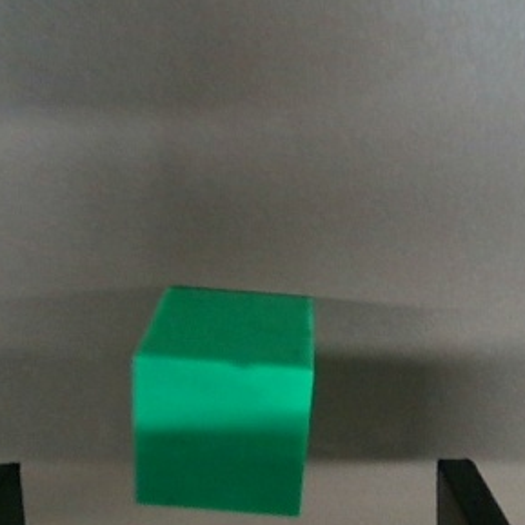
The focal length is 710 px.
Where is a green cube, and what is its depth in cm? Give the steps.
Pixel: (222, 398)
Opposite edges: (213, 508), (230, 291)
Size in the image = √((230 - 213)² + (508 - 291)²) = 218 px
True size ≈ 4.7 cm
Depth = focal length · true size / size in the image = 710 · 4.7 / 218 = 15.3 cm
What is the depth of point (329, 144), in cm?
15.3
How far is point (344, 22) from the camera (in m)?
0.145
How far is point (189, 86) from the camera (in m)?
0.150
